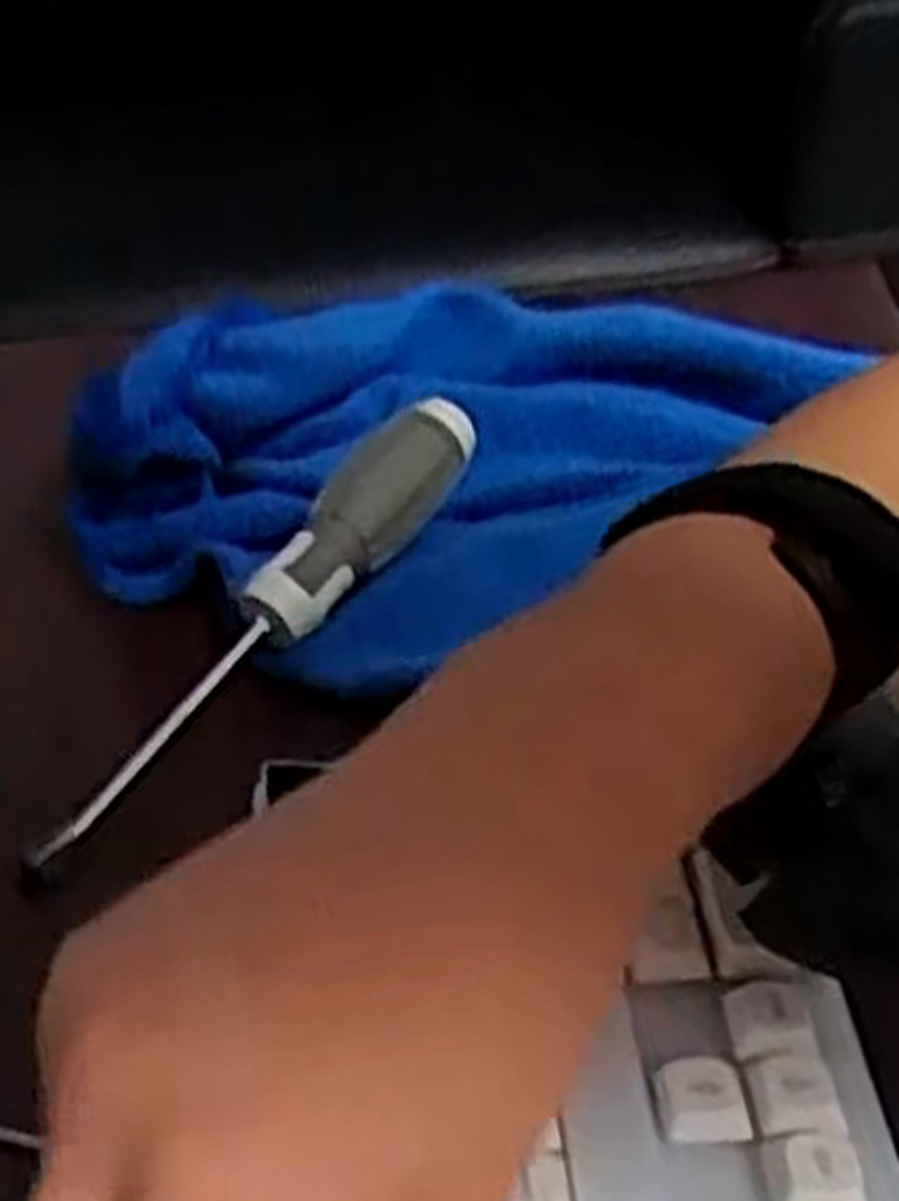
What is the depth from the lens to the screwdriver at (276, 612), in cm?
42.9
